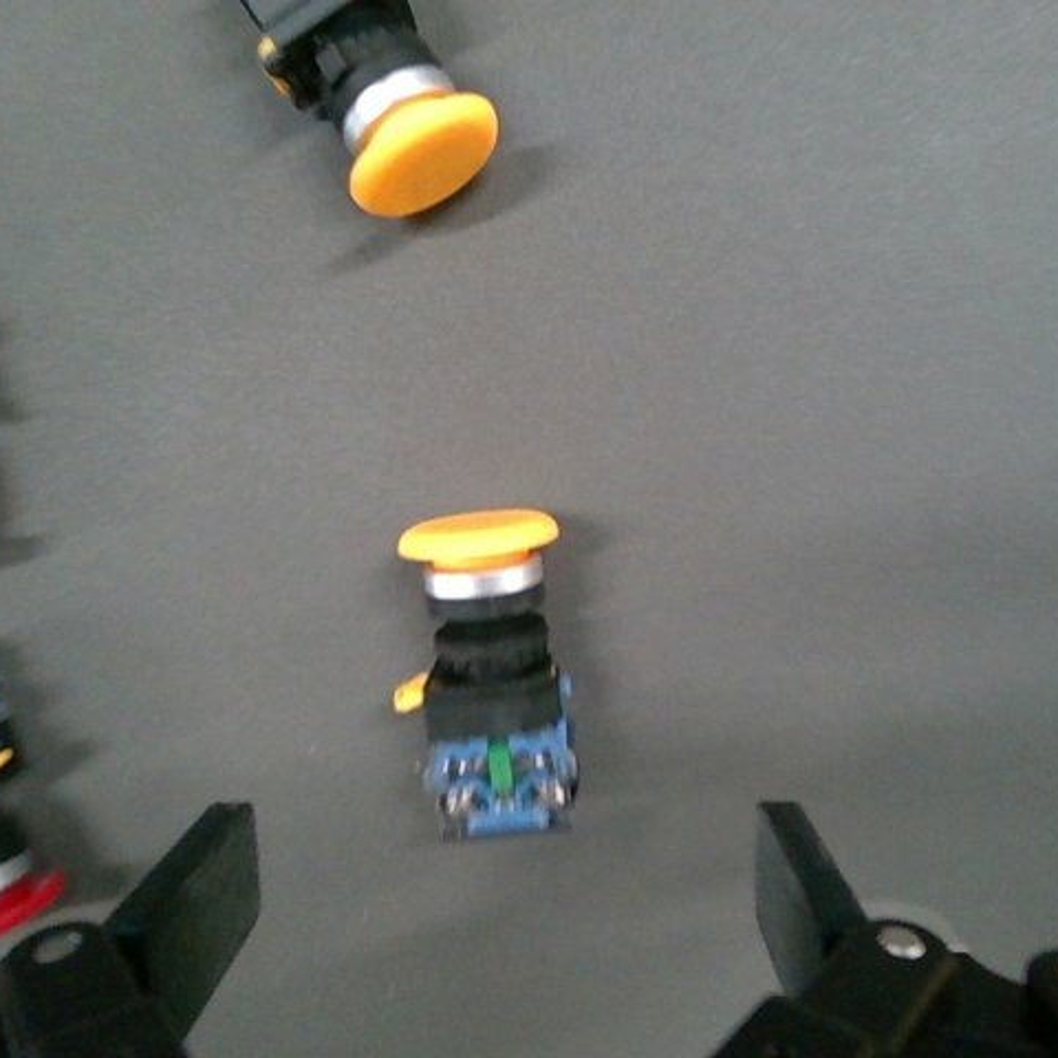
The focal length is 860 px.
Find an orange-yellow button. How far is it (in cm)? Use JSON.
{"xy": [435, 142], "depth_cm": 19.3}
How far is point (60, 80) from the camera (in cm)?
22.0
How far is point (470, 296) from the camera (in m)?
0.22
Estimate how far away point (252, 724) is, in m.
0.23
